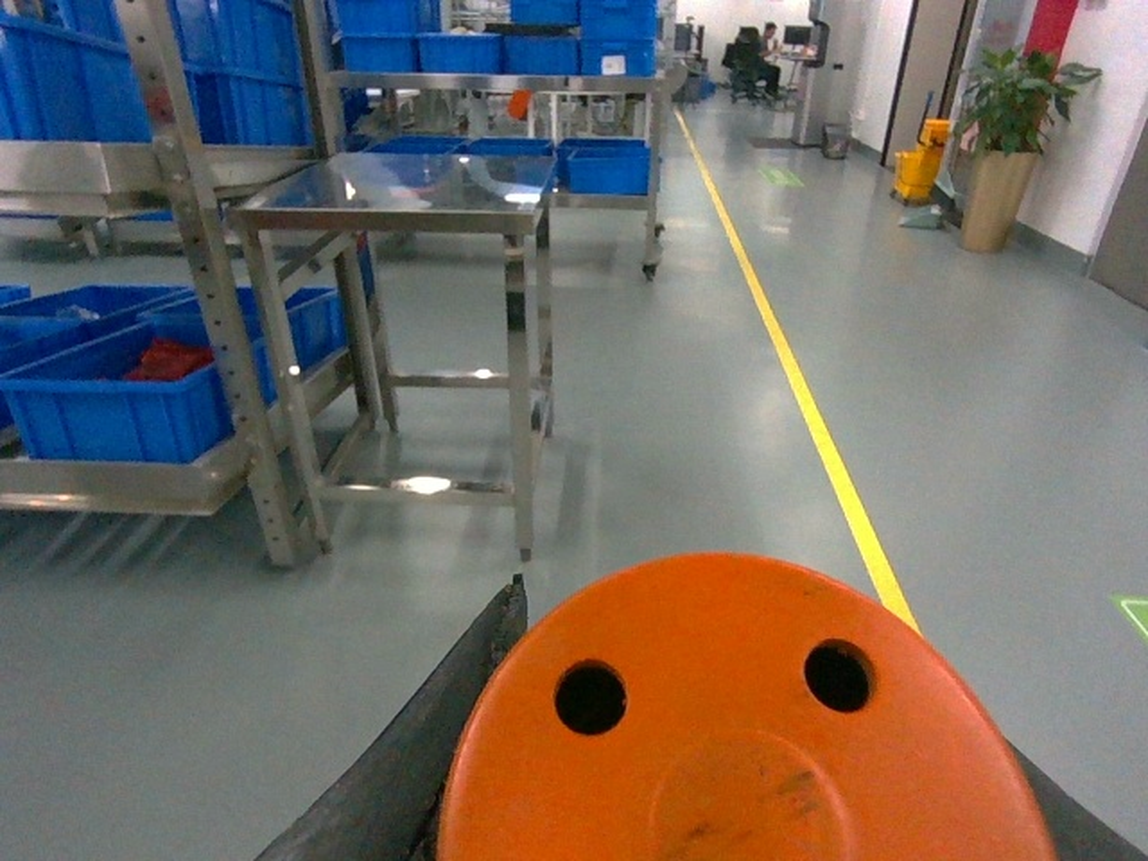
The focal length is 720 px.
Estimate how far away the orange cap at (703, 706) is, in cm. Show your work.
True size ≈ 5.3 cm
Edge pixels: (476, 706), (982, 706)
Apparent size = 982 - 476 = 506 px
Depth = focal length · true size / apparent size = 720 · 5.3 / 506 = 7.5 cm
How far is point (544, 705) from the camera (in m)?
0.07
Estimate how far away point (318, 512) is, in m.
1.63
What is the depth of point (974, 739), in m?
0.07
